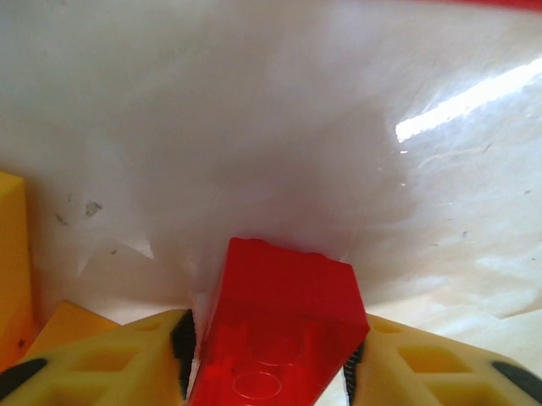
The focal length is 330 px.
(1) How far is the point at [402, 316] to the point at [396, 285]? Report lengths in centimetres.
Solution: 1.4
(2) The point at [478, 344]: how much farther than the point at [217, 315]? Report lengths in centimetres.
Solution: 4.0
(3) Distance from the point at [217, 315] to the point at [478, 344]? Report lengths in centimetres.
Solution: 9.2
